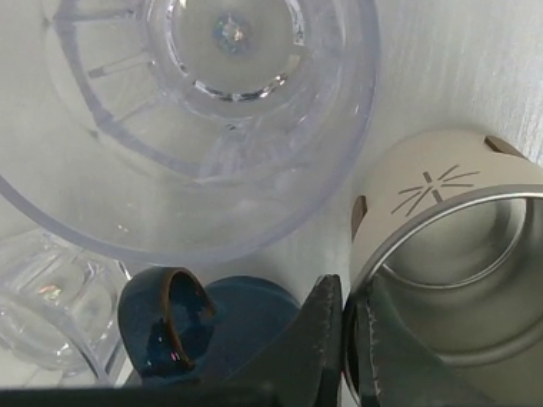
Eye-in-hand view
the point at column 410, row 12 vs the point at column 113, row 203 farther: the point at column 113, row 203
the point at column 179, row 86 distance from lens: 7.8 inches
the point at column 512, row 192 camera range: 4.5 inches
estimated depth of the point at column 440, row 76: 7.3 inches
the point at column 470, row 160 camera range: 5.5 inches
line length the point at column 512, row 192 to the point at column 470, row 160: 1.0 inches
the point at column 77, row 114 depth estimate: 8.1 inches
